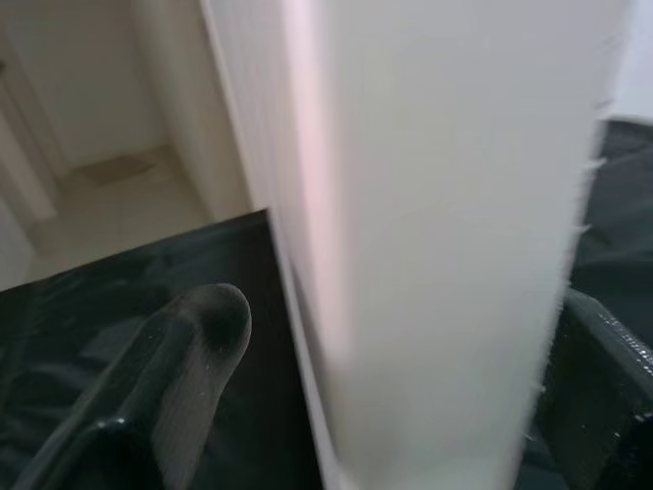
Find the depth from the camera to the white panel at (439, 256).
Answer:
Roughly 5.9 centimetres.
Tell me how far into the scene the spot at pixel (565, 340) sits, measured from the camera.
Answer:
Roughly 6.9 centimetres.
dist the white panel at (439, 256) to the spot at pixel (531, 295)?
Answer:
Roughly 1.8 centimetres.
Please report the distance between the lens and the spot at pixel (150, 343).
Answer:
Roughly 6.6 centimetres.
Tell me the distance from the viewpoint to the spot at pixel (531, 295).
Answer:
Roughly 6.5 centimetres.
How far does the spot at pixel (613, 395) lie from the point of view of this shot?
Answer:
Roughly 6.2 centimetres.
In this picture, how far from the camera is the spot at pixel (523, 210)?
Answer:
Roughly 5.8 centimetres.
